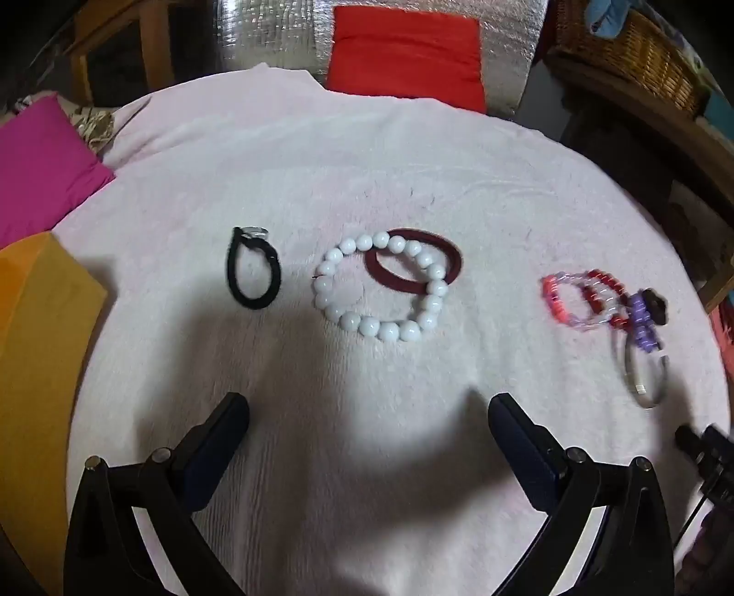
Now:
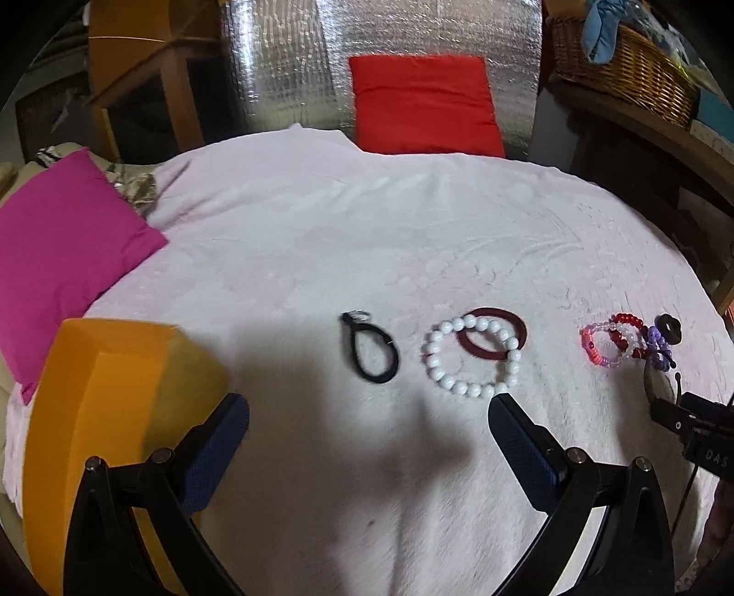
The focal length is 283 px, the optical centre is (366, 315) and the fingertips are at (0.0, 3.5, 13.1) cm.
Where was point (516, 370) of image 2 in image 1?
[435, 308]
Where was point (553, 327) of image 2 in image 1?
[504, 267]
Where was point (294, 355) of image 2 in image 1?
[175, 274]
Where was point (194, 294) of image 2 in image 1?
[112, 220]
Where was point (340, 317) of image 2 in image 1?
[233, 234]
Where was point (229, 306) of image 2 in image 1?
[135, 228]
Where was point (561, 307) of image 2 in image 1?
[517, 247]
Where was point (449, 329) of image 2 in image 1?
[352, 247]
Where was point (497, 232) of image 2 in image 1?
[450, 163]
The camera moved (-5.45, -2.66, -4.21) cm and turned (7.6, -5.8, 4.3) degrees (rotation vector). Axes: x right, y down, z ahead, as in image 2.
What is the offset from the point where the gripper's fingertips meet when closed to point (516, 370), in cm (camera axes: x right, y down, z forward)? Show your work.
Match in image 1: (435, 308)
Lens distortion: too large to triangulate
Estimated depth ~ 17.4 cm
Right of the camera ~ 10.4 cm
Down from the camera ~ 3.9 cm
Offset = (right, down, depth) - fingertips = (10.4, 3.9, 17.4) - (0.0, 3.5, 13.1) = (10.4, 0.4, 4.3) cm
Would closing now pinch that exact spot? no
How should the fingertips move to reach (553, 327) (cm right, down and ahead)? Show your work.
Match in image 1: (504, 267)
Lens distortion: too large to triangulate
Estimated depth ~ 19.7 cm
Right of the camera ~ 15.5 cm
Down from the camera ~ 1.0 cm
Offset = (right, down, depth) - fingertips = (15.5, 1.0, 19.7) - (0.0, 3.5, 13.1) = (15.5, -2.5, 6.6) cm
Would closing now pinch that exact spot? no
